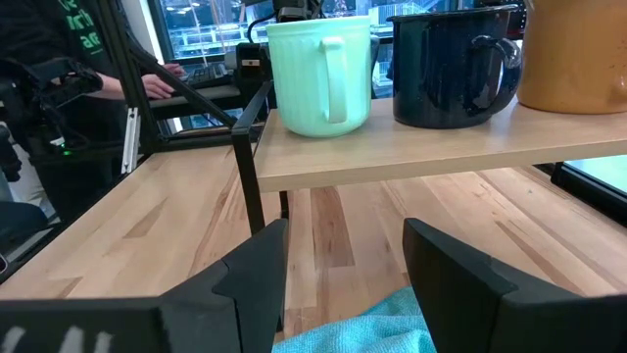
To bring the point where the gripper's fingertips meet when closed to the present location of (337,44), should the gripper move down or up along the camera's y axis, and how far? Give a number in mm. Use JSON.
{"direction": "up", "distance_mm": 111}

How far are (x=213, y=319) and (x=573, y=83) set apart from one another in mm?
328

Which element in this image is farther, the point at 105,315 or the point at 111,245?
the point at 111,245

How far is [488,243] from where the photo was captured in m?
0.352

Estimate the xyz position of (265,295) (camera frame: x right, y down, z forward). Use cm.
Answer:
(-1.3, 2.8, 7.6)

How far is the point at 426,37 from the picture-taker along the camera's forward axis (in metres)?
0.241

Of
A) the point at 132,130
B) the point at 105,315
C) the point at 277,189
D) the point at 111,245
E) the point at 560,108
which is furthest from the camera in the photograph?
the point at 132,130

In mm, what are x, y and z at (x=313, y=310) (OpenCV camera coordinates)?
(-5, 123, 294)

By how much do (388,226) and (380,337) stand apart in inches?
7.02

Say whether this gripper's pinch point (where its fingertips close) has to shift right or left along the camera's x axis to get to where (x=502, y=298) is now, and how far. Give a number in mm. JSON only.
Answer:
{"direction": "right", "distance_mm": 23}

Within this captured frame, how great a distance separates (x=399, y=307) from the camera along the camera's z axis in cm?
28.0

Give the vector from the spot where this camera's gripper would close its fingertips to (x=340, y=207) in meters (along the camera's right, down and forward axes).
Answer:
(0.020, 0.024, 0.338)

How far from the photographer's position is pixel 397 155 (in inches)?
9.00

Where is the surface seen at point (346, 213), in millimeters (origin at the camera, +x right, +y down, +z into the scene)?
(37, 49, 433)

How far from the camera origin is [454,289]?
0.074 meters

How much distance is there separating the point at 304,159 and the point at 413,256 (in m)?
0.151

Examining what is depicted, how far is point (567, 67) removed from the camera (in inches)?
10.27

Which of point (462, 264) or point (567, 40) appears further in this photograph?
point (567, 40)

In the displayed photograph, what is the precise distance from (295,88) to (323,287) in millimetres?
193

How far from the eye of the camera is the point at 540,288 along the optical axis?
0.198 ft

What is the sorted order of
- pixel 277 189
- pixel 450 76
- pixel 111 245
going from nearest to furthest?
pixel 277 189 → pixel 450 76 → pixel 111 245

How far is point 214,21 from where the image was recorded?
10.196 feet

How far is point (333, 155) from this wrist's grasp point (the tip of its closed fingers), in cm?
13.3

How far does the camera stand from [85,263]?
38.1 centimetres

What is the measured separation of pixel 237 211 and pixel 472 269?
42.9 cm

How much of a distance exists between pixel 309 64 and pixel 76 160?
766 mm

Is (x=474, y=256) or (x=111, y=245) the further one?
(x=111, y=245)
